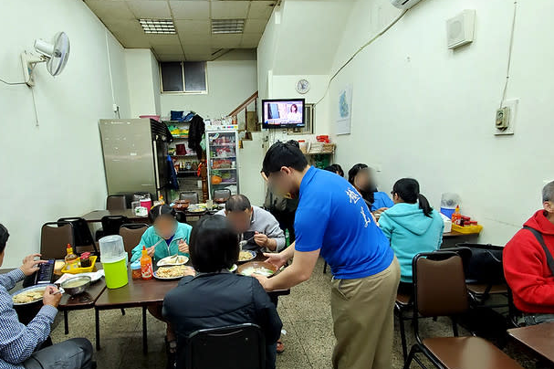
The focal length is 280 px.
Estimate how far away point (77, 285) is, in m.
1.621
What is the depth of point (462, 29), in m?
2.512
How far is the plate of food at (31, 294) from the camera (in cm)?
166.4
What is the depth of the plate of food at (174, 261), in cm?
203.5
